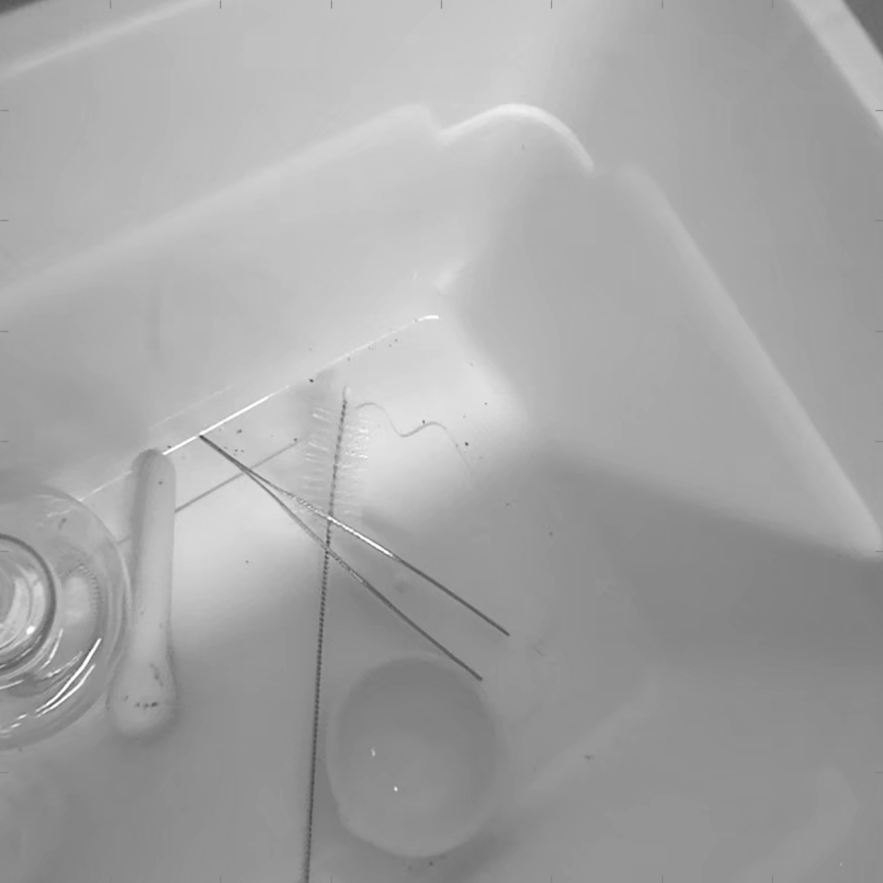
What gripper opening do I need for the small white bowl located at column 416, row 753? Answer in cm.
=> 6.7 cm.
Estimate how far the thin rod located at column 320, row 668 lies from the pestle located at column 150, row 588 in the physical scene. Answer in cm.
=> 7.0 cm.
